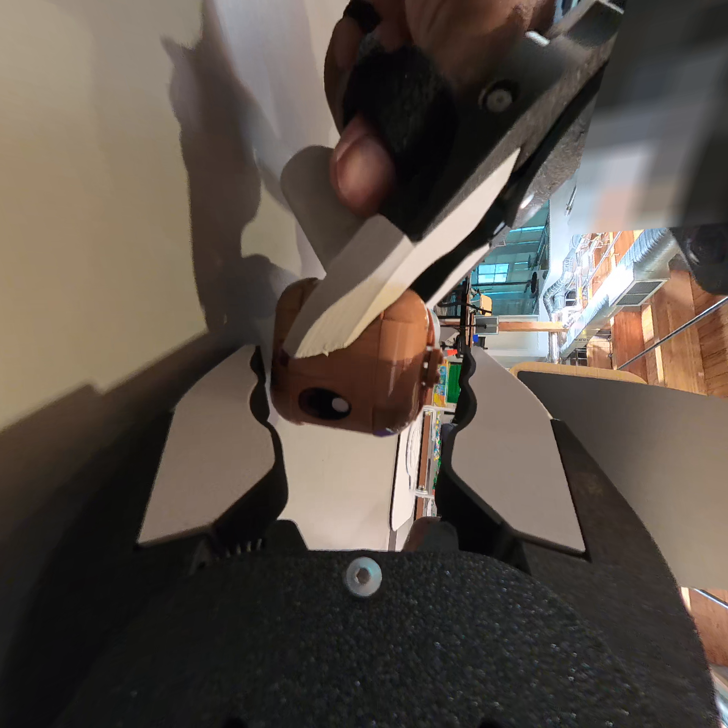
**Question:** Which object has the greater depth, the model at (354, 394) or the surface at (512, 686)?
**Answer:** the model at (354, 394)

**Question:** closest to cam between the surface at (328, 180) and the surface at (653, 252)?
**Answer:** the surface at (328, 180)

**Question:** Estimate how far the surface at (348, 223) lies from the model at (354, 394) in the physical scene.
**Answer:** ~5.7 centimeters

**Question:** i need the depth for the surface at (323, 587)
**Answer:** ~4.9 centimeters

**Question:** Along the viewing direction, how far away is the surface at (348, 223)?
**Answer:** ~9.7 centimeters

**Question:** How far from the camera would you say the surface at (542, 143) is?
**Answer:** ~9.3 centimeters

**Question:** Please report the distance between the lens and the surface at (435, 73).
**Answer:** ~7.7 centimeters

